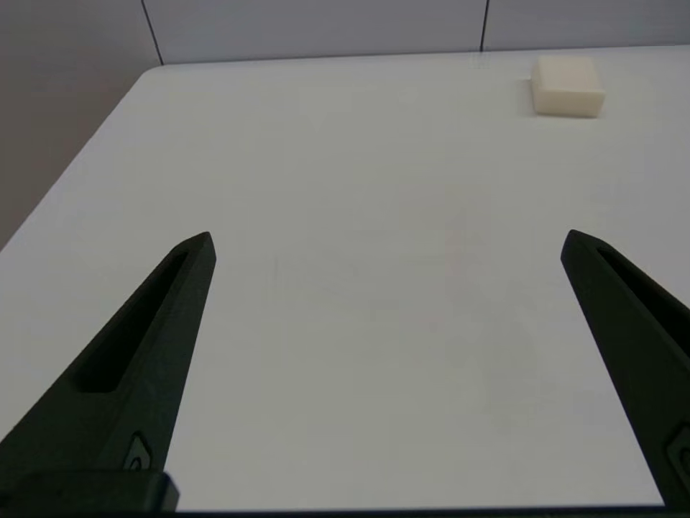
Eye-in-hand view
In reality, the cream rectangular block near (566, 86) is 64 mm wide.
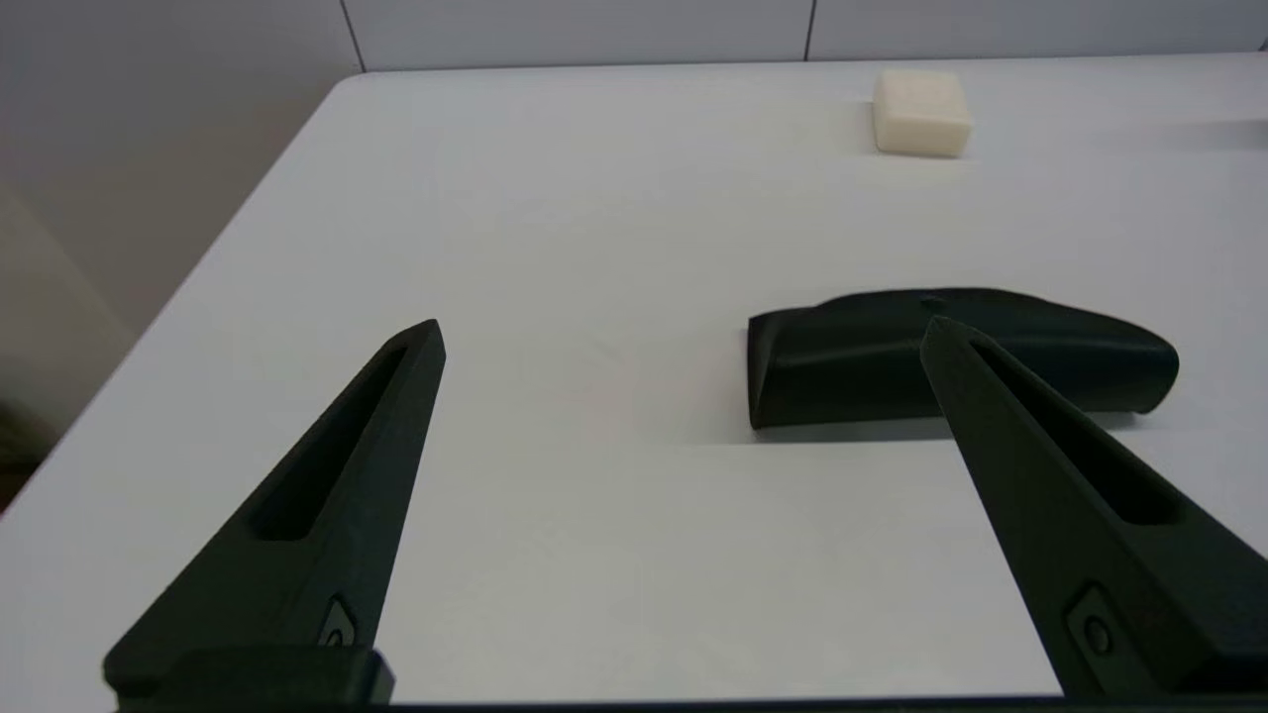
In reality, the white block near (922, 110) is 65 mm wide.
